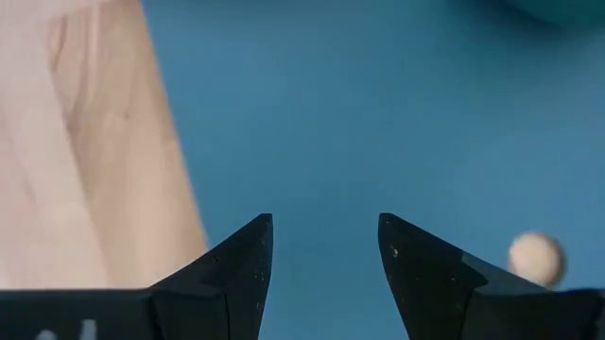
the point at 119,122 depth estimate: 0.152 m
the point at 546,30 depth estimate: 0.143 m
the point at 599,262 depth estimate: 0.134 m
the point at 265,175 depth estimate: 0.144 m
the point at 560,158 depth estimate: 0.138 m
the point at 187,174 depth estimate: 0.147 m
